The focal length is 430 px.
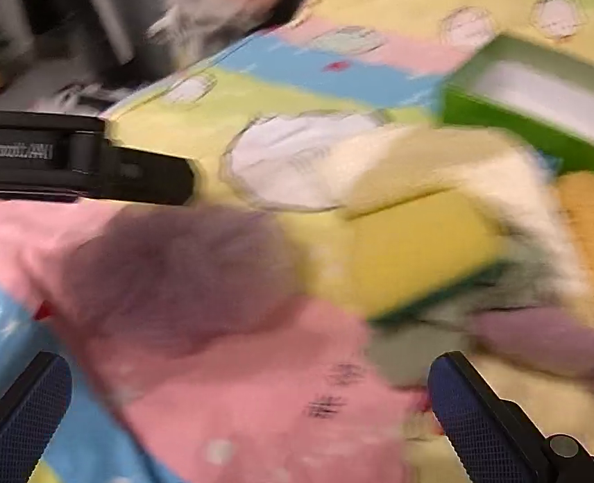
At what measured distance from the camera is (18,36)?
1.82 metres

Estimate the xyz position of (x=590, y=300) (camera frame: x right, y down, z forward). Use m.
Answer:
(0.137, 0.028, 0.164)

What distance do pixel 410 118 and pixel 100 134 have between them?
0.34m

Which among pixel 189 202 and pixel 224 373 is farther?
pixel 224 373

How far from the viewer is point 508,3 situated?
0.49 meters

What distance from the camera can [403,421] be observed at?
180mm

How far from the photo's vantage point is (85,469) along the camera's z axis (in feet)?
0.52

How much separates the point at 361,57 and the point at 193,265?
0.39m

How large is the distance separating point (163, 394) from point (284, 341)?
6.9 cm

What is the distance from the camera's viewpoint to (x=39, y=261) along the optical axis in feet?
0.84

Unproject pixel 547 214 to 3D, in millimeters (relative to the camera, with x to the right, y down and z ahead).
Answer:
(111, -11, 165)

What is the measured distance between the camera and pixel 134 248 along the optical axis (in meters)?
0.26

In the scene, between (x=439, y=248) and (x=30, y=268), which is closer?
(x=439, y=248)

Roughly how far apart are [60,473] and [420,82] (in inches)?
18.85

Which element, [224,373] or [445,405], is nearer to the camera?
[445,405]

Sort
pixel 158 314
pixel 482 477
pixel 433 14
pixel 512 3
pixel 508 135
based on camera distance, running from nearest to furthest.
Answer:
pixel 482 477 < pixel 158 314 < pixel 508 135 < pixel 512 3 < pixel 433 14

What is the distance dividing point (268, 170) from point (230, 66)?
223 millimetres

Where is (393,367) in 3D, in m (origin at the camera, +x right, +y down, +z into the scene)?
(0.044, 0.056, 0.181)

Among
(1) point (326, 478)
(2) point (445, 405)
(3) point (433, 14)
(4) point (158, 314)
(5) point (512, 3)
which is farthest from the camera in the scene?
(3) point (433, 14)

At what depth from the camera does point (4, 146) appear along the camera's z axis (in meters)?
0.08

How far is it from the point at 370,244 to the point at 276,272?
2.30 inches

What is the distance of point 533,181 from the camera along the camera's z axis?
17.1 cm

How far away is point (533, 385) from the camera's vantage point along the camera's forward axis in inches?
7.49
